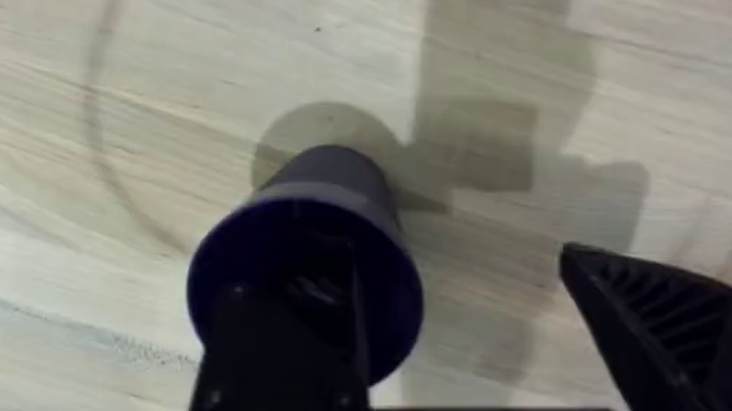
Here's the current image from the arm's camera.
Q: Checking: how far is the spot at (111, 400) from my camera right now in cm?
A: The depth is 31.1 centimeters.
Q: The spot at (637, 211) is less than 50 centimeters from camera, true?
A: yes
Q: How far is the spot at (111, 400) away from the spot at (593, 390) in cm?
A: It's about 28.9 centimeters.
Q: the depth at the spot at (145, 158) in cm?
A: Around 25.5 centimeters.
